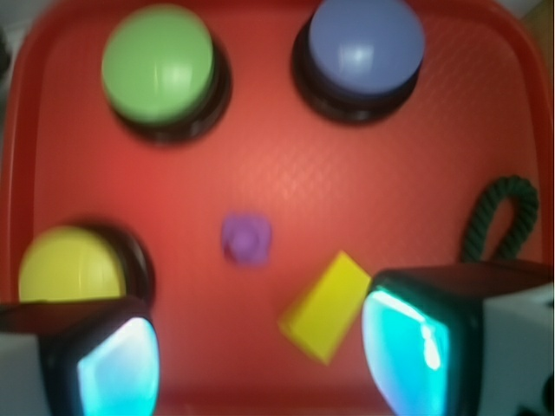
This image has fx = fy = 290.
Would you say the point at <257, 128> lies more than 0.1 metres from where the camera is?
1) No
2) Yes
2
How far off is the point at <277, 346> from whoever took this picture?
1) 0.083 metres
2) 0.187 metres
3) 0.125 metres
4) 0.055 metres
2
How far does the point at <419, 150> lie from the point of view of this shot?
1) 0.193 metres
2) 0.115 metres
1
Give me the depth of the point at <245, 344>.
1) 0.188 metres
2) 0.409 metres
1
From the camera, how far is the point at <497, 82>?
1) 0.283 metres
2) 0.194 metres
2
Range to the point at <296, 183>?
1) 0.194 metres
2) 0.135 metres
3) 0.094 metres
1
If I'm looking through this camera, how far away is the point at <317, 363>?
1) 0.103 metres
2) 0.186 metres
2
